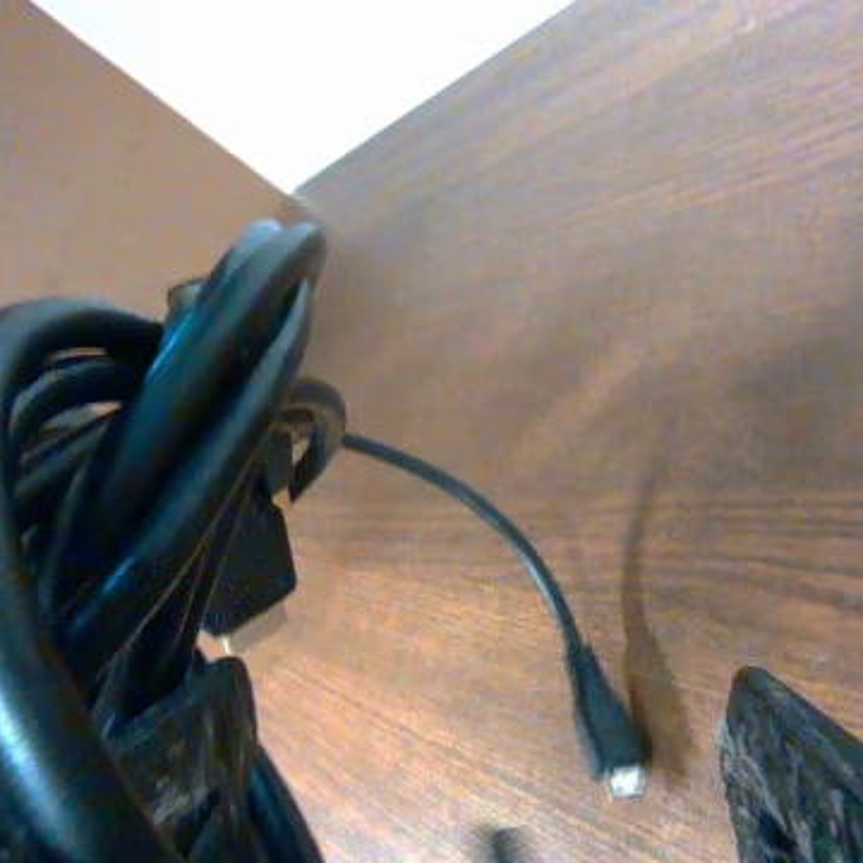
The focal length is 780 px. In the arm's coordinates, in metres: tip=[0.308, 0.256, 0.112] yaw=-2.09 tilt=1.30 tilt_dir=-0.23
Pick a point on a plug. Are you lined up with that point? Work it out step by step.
Plug: at (607, 732)
Spot straight below the gripper: (490, 713)
Offset right in the image ≈ -0.071 m, after correcting for the viewing angle (in raw pixels, the point is right of the landing spot)
Offset up in the image ≈ 0.052 m, after correcting for the viewing angle (in raw pixels, the point is below the landing spot)
Image right, in the arm's axes = (cos(yaw), sin(yaw)) = (cos(-2.09), sin(-2.09)) = (-0.496, -0.868)
Image up, in the arm's axes = (-sin(yaw), cos(yaw)) = (0.868, -0.496)
Move = offset right × image right + offset up × image up = -0.071 × (-0.496, -0.868) + 0.052 × (0.868, -0.496) = (0.080, 0.036) m
Goal = tip + move = (0.308, 0.256) + (0.080, 0.036) = (0.388, 0.292) m
Distance to move = √(0.080² + 0.036²) = 0.088 m
Lined up (within 0.02 m)? 0.088 ≥ 0.02, so no
